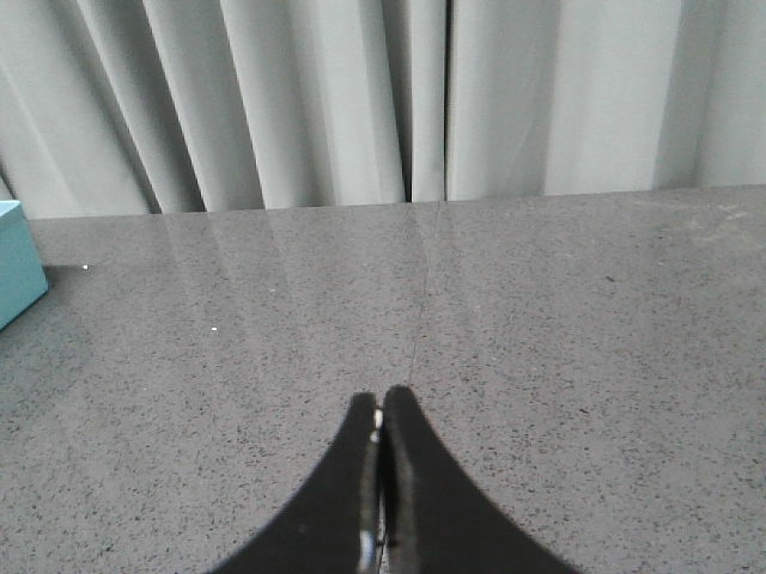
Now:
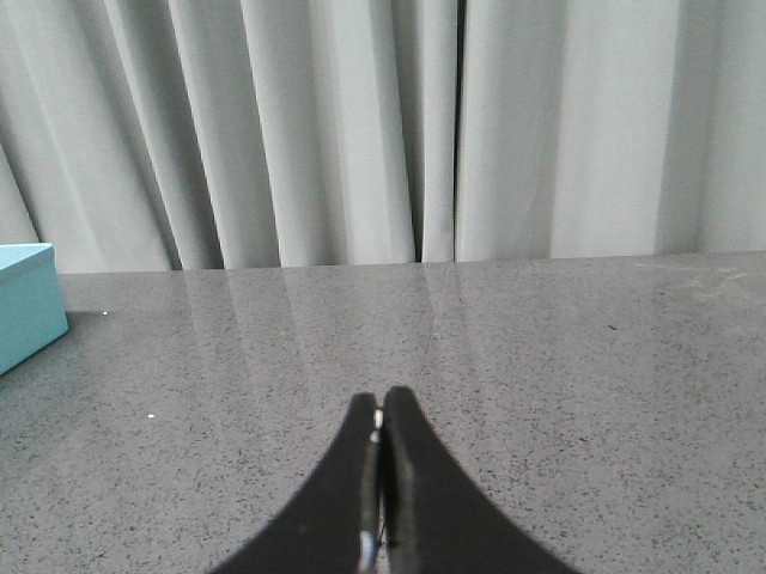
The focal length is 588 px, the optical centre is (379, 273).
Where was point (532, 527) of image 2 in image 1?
[535, 511]
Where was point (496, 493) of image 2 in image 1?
[498, 473]
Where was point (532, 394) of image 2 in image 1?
[530, 358]
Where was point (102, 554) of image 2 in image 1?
[109, 547]
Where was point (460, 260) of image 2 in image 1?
[451, 198]
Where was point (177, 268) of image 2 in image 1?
[156, 211]
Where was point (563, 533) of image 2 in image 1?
[566, 517]
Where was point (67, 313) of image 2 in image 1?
[45, 269]
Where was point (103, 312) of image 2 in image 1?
[83, 266]
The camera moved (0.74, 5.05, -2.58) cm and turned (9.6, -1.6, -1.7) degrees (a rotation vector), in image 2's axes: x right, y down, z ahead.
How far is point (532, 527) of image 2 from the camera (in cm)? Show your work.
In image 1: (535, 511)
Lens distortion: small
Without the rotation = (535, 511) rotated by (-9.6, 1.6, 1.7) degrees = (558, 643)
Shift in y = 643 - 527 = 116 px
Pixels from centre = 643 - 273 = 370 px
Depth = (focal length * move down - pixels from centre * move ahead) / shift = (588 * 5.05 - 370 * (-2.58)) / 116 = (2969.4 - (-954.6)) / 116 = 3924 / 116 = 33.8 cm
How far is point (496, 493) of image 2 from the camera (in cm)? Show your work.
In image 1: (498, 473)
Lens distortion: small
Without the rotation = (498, 473) rotated by (-9.6, 1.6, 1.7) degrees = (517, 597)
Shift in y = 597 - 493 = 104 px
Pixels from centre = 597 - 273 = 324 px
Depth = (focal length * move down - pixels from centre * move ahead) / shift = (588 * 5.05 - 324 * (-2.58)) / 104 = (2969.4 - (-835.92)) / 104 = 3805.32 / 104 = 36.6 cm
